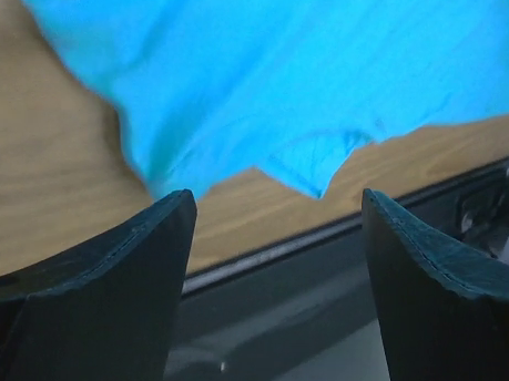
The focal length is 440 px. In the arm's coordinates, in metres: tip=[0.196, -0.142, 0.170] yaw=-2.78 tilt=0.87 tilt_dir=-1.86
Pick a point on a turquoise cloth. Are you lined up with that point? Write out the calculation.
Turquoise cloth: at (275, 26)
Spot straight below the gripper: (141, 131)
Error right in the picture ≈ 0.101 m
Error up in the picture ≈ 0.067 m
Picture right, in the arm's axes = (cos(yaw), sin(yaw)) = (cos(-2.78), sin(-2.78)) = (-0.935, -0.354)
Picture up, in the arm's axes = (-sin(yaw), cos(yaw)) = (0.354, -0.935)
Move = error right × picture right + error up × picture up = 0.101 × (-0.935, -0.354) + 0.067 × (0.354, -0.935) = (-0.071, -0.098) m
Goal = tip + move = (0.196, -0.142) + (-0.071, -0.098) = (0.125, -0.240) m
Length of the move = √((-0.071)² + (-0.098)²) = 0.121 m
Lined up (within 0.02 m)? 0.121 ≥ 0.02, so no
